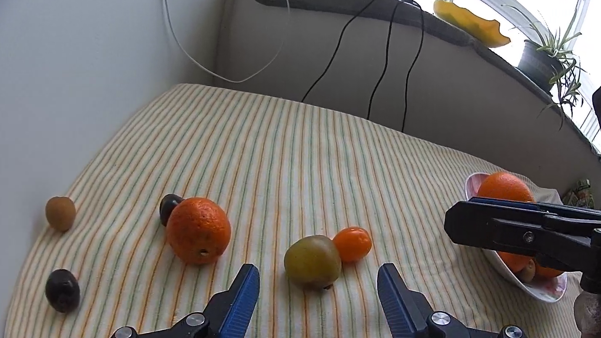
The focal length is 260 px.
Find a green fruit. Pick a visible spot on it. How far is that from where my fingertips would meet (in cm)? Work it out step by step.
Where the fingertips would meet: at (319, 269), depth ≈ 13.1 cm
Green fruit: at (311, 261), depth ≈ 14.2 cm
Forward = object depth - fingertip depth = 14.2 - 13.1 = 1.1 cm
Right of the fingertips ≈ -0.4 cm
Down from the fingertips ≈ -0.2 cm
Total distance = sqrt(forward^2 + right^2 + down^2) = sqrt(1.1^2 + (-0.4)^2 + (-0.2)^2) = 1.2 cm
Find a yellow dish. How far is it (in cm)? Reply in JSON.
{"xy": [487, 31], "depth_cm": 35.8}
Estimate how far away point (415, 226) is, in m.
0.221
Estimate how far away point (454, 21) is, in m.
0.405
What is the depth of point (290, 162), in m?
0.235
